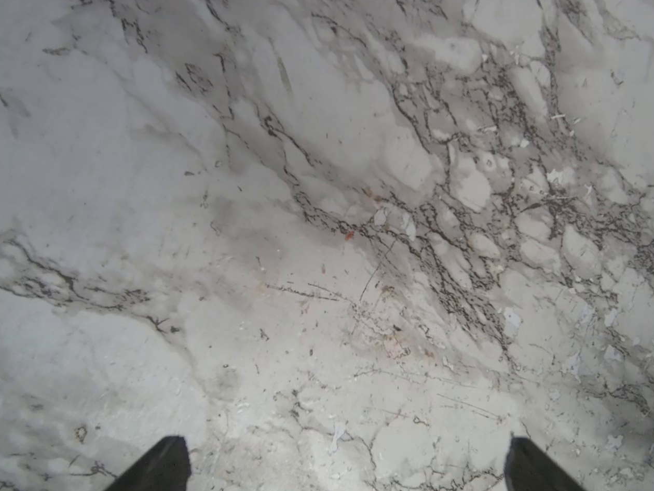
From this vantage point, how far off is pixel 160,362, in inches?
6.6 inches
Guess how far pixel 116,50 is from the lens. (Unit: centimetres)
15.7 centimetres
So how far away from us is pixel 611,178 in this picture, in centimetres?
22.6 centimetres
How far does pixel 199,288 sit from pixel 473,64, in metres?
0.188 metres
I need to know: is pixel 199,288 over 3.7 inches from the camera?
Yes
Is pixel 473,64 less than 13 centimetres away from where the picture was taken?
No
